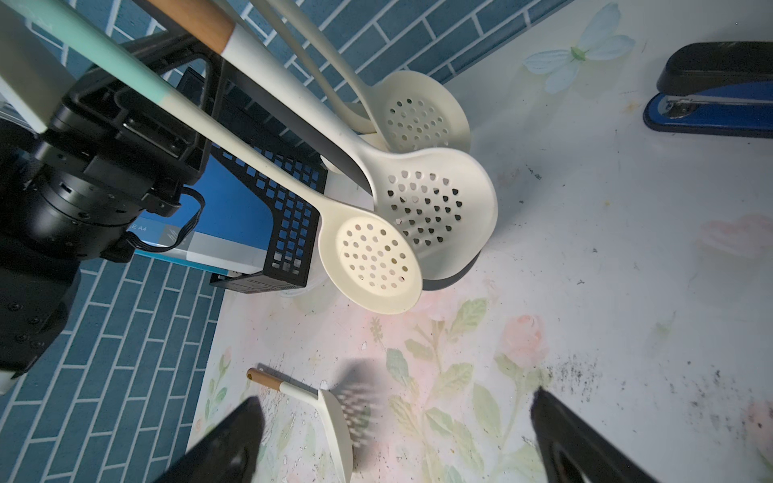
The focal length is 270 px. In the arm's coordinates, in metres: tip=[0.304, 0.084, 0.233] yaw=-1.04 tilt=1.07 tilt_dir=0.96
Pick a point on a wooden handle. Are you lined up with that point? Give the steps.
Wooden handle: pixel (195, 21)
Where the gripper would land, going straight down: (537, 398)
Error right in the picture: about -0.046 m
Error up in the picture: about 0.144 m
Picture right, in the arm's axes = (cos(yaw), sin(yaw)) = (cos(-1.04), sin(-1.04)) = (0.506, -0.862)
Picture up, in the arm's axes = (-sin(yaw), cos(yaw)) = (0.862, 0.506)
Move = error right * picture right + error up * picture up = -0.046 * (0.506, -0.862) + 0.144 * (0.862, 0.506) = (0.101, 0.113) m
Goal = tip + move = (0.304, 0.084) + (0.101, 0.113) = (0.405, 0.197) m
Length of the move = sqrt(0.101^2 + 0.113^2) = 0.152 m
Lined up (within 0.02 m)? 0.152 >= 0.02, so no
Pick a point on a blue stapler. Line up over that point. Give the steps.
Blue stapler: pixel (710, 96)
Where the gripper would land, going straight down: (537, 398)
Error right in the picture: about 0.184 m
Error up in the picture: about 0.211 m
Picture right, in the arm's axes = (cos(yaw), sin(yaw)) = (cos(-1.04), sin(-1.04)) = (0.506, -0.862)
Picture up, in the arm's axes = (-sin(yaw), cos(yaw)) = (0.862, 0.506)
Move = error right * picture right + error up * picture up = 0.184 * (0.506, -0.862) + 0.211 * (0.862, 0.506) = (0.275, -0.052) m
Goal = tip + move = (0.304, 0.084) + (0.275, -0.052) = (0.579, 0.032) m
Length of the move = sqrt(0.275^2 + (-0.052)^2) = 0.280 m
Lined up to begin with (within 0.02 m)? 0.280 >= 0.02, so no
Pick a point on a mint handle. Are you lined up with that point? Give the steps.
Mint handle: pixel (121, 66)
Where the gripper would land, going straight down: (537, 398)
Error right in the picture: about -0.073 m
Error up in the picture: about 0.121 m
Picture right, in the arm's axes = (cos(yaw), sin(yaw)) = (cos(-1.04), sin(-1.04)) = (0.506, -0.862)
Picture up, in the arm's axes = (-sin(yaw), cos(yaw)) = (0.862, 0.506)
Move = error right * picture right + error up * picture up = -0.073 * (0.506, -0.862) + 0.121 * (0.862, 0.506) = (0.067, 0.124) m
Goal = tip + move = (0.304, 0.084) + (0.067, 0.124) = (0.371, 0.208) m
Length of the move = sqrt(0.067^2 + 0.124^2) = 0.141 m
Lined up (within 0.02 m)? 0.141 >= 0.02, so no
